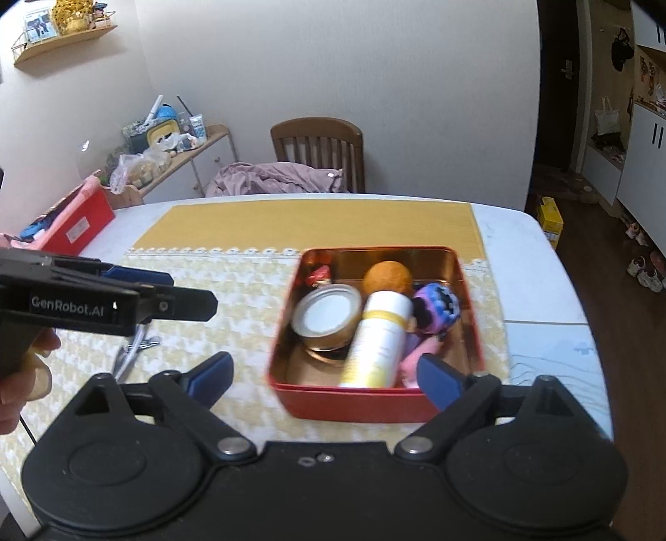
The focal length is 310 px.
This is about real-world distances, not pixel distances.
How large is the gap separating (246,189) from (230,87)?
0.50 meters

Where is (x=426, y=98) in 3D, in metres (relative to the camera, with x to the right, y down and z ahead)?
(0.369, -0.688, 0.948)

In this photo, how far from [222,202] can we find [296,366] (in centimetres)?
47.1

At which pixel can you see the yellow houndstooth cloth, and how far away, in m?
(233, 291), 0.424 m

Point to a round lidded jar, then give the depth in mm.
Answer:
[327, 314], 321 mm

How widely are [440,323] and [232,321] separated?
251mm

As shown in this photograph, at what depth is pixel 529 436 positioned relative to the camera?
0.05 m

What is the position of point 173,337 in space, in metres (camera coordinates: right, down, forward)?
(-0.204, 0.070, 0.376)

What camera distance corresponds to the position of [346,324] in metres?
0.30

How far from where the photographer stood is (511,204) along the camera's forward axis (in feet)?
3.75

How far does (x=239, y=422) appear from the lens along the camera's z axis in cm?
27.9

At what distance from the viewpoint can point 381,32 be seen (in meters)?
0.81

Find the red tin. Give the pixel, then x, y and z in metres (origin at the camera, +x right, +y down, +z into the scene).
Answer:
(354, 402), at (0.023, 0.094, 0.237)

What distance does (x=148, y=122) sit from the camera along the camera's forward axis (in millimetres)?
963

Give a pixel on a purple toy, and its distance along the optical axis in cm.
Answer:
(437, 306), 28.1 cm

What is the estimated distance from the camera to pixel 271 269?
0.45m

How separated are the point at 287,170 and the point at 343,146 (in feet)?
0.73

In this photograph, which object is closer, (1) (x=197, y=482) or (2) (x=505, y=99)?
(1) (x=197, y=482)

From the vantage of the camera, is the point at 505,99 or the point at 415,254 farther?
the point at 505,99

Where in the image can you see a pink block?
(412, 360)

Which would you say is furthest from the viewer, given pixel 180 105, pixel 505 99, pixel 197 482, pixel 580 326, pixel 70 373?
pixel 180 105

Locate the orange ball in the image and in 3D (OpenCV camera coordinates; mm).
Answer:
(387,277), at (64, -8, 319)

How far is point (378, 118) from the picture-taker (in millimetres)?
1051
